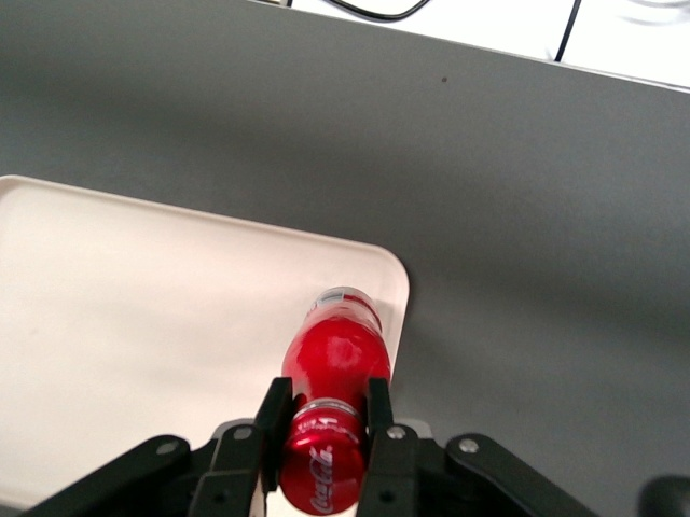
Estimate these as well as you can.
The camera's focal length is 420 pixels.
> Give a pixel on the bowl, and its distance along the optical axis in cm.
no bowl visible
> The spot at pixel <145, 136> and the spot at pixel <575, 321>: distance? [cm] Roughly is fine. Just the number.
39
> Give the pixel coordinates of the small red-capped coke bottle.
<332, 372>
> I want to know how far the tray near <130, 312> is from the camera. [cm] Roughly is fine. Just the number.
34
